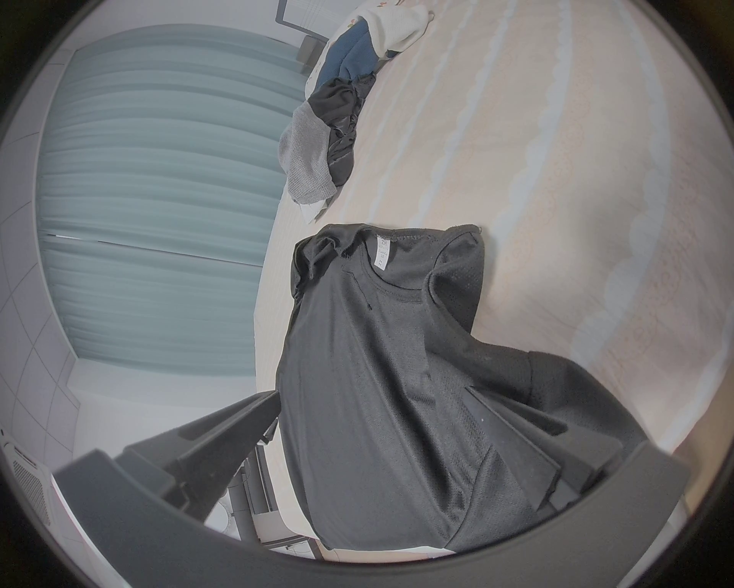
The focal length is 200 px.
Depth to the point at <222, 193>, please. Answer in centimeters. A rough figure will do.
Maybe 114 centimeters.
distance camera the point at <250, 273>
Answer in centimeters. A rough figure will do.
That's 159 centimeters.
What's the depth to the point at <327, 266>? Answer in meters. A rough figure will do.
Somewhere near 0.29 meters.
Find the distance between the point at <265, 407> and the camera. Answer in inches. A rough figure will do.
Close to 3 inches.
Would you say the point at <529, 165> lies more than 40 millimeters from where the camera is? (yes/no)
yes
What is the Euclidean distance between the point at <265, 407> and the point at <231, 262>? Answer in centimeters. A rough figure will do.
About 179 centimeters, straight-line.
